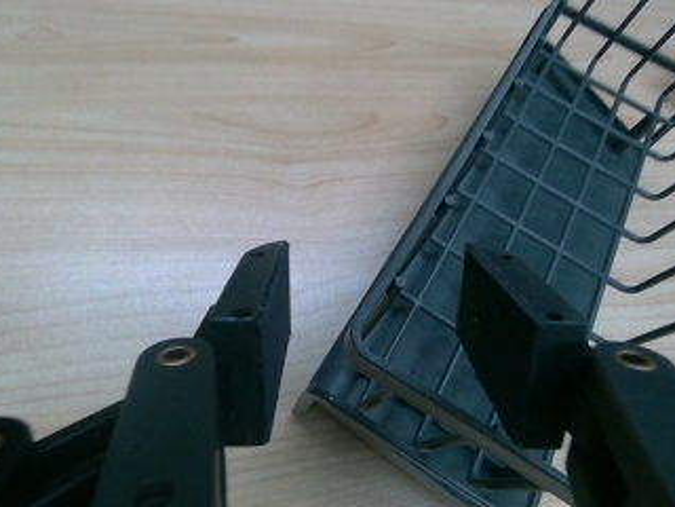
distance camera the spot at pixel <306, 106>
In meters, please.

0.25 m

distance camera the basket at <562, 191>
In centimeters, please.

25 cm

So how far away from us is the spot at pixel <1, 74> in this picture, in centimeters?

22 cm

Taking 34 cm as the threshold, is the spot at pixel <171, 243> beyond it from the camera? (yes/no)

no

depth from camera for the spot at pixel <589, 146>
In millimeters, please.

264 mm

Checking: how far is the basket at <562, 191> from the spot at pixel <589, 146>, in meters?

0.04 m

